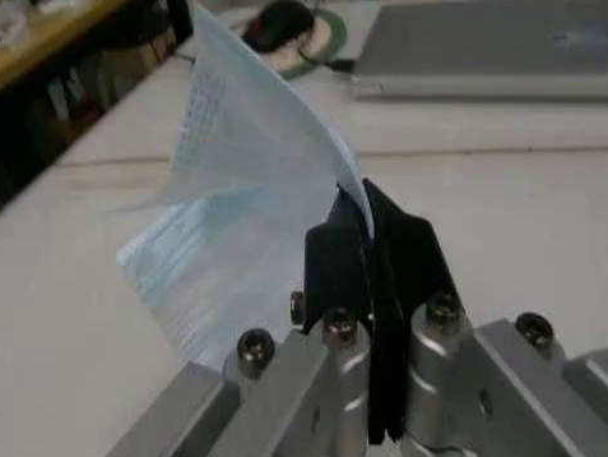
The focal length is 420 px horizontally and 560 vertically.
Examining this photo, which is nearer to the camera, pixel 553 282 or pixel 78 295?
pixel 553 282

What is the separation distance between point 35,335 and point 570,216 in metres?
0.38

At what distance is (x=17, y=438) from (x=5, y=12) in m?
1.17

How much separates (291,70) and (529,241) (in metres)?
0.32

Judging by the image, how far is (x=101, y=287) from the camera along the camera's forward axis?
1.029 feet

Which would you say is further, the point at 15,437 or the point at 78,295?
the point at 78,295

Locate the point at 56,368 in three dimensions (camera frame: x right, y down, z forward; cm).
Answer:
(-15.9, 6.7, 27.1)

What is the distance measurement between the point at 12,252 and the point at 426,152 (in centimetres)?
36.2

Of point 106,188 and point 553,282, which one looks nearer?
point 553,282

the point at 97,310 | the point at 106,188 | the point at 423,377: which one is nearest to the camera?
the point at 423,377

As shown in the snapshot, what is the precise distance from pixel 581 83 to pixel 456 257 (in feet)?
0.62

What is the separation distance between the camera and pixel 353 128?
0.39 metres

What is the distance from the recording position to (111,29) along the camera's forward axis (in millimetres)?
1097

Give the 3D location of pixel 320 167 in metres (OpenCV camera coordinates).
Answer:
(0.006, -0.017, 0.153)

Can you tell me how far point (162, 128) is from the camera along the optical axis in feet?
1.51

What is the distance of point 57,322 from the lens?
0.30 metres

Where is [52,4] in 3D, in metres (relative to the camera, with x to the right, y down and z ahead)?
(-0.637, -0.426, 1.040)

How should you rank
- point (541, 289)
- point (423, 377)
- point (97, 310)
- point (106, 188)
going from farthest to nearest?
1. point (106, 188)
2. point (97, 310)
3. point (541, 289)
4. point (423, 377)

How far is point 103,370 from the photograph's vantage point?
0.26 metres

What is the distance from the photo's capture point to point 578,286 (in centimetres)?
23.8

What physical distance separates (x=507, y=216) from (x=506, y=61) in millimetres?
156

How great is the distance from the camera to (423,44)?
0.44m

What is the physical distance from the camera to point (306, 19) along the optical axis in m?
0.57
